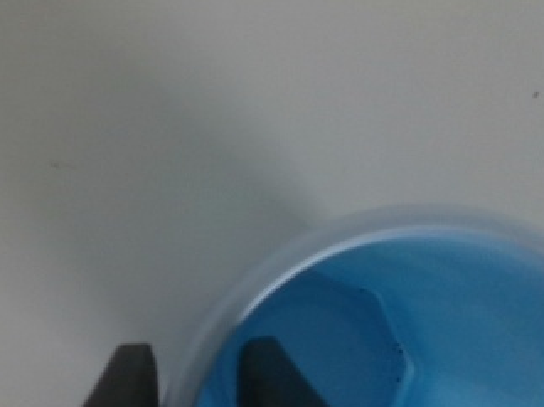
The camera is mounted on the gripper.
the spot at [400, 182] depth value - 17.9cm
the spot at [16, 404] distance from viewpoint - 15.9cm
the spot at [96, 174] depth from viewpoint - 16.6cm
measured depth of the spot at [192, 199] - 16.9cm
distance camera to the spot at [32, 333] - 16.1cm
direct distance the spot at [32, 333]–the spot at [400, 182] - 8.9cm
